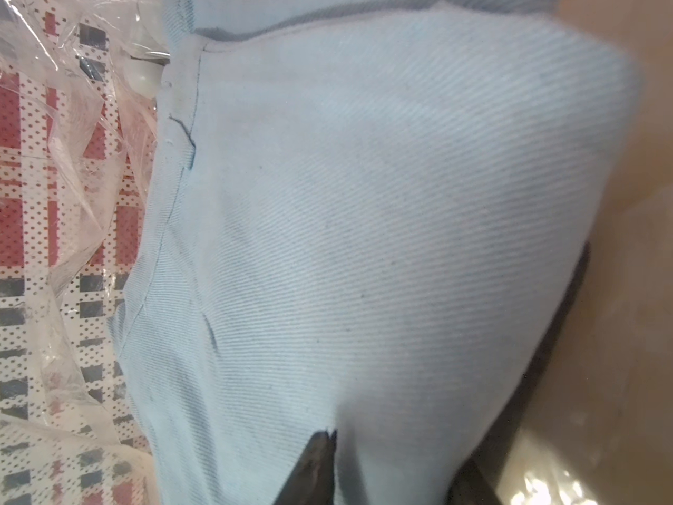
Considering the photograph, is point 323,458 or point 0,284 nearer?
point 323,458

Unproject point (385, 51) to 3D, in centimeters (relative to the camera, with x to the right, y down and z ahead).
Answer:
(1.1, -4.2, 7.9)

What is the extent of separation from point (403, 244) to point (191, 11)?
195 mm

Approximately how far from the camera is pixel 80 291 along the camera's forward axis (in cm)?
47.9

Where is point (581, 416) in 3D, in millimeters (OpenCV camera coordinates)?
(60, 38, 79)

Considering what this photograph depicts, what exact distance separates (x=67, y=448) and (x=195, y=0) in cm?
55.2

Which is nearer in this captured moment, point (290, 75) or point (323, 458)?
point (323, 458)

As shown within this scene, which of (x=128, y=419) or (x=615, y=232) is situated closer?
(x=615, y=232)

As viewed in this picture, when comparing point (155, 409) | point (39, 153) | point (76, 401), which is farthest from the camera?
point (76, 401)

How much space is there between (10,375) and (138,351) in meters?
0.347

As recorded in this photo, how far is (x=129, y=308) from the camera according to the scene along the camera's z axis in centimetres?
25.5

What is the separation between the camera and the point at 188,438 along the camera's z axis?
0.179m

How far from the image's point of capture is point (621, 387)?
73 mm

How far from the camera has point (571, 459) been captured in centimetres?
8.1

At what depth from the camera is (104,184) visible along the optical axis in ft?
1.523

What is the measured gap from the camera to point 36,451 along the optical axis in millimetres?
491

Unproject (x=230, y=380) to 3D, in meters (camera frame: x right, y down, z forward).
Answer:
(-0.039, 0.046, 0.140)

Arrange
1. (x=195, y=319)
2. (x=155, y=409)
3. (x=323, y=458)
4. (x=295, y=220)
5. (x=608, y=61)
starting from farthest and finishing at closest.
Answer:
1. (x=155, y=409)
2. (x=195, y=319)
3. (x=295, y=220)
4. (x=323, y=458)
5. (x=608, y=61)

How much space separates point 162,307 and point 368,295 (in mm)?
170

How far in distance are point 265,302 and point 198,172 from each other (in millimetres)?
89

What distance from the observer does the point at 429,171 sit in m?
0.071

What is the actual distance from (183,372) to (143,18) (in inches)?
9.15

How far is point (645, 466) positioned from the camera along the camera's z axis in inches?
2.73
